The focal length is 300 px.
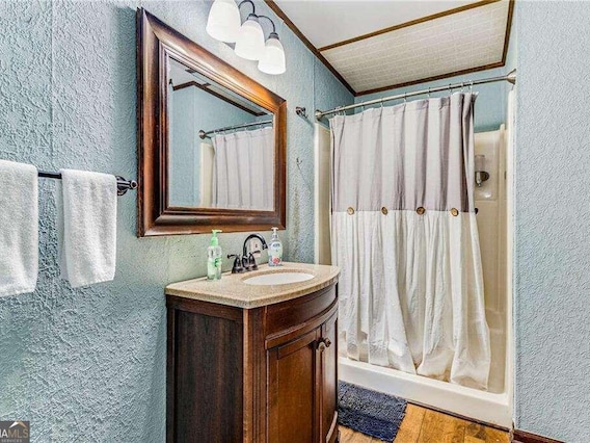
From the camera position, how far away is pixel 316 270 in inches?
61.3

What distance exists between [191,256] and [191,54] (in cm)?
85

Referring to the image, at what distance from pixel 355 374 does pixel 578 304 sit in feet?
4.19

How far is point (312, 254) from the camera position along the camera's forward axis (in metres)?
2.21

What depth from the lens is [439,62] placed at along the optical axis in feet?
7.65

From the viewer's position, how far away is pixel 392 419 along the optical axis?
1.65 meters

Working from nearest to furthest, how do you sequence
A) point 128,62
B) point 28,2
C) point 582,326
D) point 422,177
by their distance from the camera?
point 28,2 < point 128,62 < point 582,326 < point 422,177

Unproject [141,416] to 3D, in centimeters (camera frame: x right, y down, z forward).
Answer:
(-55, 70, 106)

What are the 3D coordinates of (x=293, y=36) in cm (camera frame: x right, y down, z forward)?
(-1, -120, 193)

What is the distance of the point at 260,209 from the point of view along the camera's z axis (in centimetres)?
168

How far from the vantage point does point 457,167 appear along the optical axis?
1.84 meters

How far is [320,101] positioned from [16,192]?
6.58 feet

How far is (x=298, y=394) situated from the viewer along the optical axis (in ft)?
3.70

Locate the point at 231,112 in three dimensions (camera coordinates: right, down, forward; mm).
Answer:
(-321, -545, 1491)

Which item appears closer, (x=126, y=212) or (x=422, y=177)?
(x=126, y=212)

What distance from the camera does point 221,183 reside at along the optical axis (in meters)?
1.46

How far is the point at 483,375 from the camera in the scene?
1816 millimetres

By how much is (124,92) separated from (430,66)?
231 centimetres

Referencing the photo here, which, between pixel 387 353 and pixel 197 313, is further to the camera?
pixel 387 353

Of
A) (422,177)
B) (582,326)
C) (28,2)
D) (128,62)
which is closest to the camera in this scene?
(28,2)

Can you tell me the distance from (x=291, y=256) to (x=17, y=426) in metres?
1.40

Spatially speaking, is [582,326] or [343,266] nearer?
[582,326]

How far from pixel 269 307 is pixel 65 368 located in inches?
24.0
